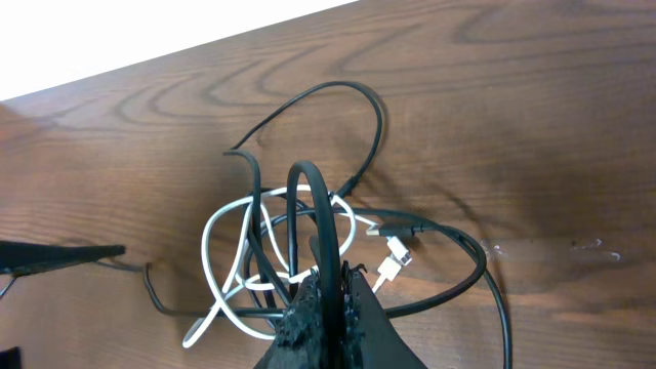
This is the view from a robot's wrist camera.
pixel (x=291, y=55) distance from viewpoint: 0.420 m
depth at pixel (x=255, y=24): 0.469 m
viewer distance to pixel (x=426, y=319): 0.244 m
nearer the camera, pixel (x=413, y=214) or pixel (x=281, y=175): pixel (x=413, y=214)
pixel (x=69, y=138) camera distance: 0.576 m
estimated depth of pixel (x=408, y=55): 0.345 m
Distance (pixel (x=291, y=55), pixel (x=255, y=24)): 0.099 m
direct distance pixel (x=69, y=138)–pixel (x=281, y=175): 0.465 m
